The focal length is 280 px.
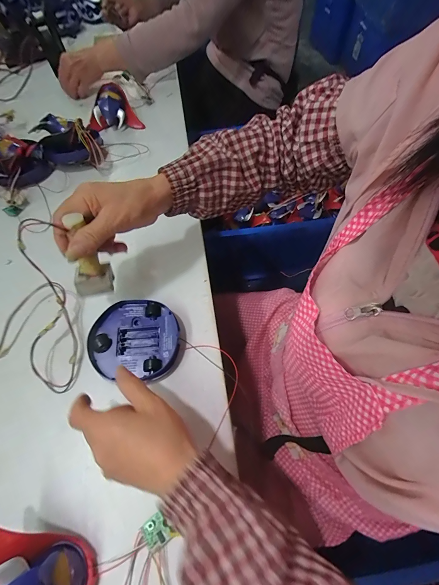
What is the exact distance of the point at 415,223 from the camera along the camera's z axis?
19.7 cm

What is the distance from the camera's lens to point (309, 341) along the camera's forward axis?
23.1cm

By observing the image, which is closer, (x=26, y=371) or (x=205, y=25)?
(x=26, y=371)

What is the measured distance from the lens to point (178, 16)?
59.7cm

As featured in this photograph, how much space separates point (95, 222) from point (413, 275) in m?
0.288

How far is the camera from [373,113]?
24.4 cm

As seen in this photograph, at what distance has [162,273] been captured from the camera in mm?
430

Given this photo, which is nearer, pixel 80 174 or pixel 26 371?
pixel 26 371

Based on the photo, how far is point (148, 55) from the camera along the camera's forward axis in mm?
651

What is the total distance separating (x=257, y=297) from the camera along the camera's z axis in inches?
23.49

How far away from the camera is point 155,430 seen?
0.229 m

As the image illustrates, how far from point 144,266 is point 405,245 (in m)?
0.340

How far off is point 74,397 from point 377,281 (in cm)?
35.6

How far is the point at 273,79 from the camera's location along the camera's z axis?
0.806 m

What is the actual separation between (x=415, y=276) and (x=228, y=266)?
0.546 m

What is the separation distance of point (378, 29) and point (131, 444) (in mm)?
2280

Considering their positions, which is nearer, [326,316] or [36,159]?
[326,316]

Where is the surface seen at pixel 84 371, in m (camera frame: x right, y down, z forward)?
(-0.173, 0.102, 0.356)

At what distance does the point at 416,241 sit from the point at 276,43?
851 mm

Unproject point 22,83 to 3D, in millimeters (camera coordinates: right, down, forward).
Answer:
(-499, -529, 701)

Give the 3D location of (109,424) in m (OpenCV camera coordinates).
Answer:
(-0.093, 0.111, 0.233)

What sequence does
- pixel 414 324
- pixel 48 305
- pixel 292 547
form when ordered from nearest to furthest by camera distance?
pixel 414 324
pixel 292 547
pixel 48 305

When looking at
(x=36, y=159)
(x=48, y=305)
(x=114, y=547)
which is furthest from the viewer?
(x=36, y=159)
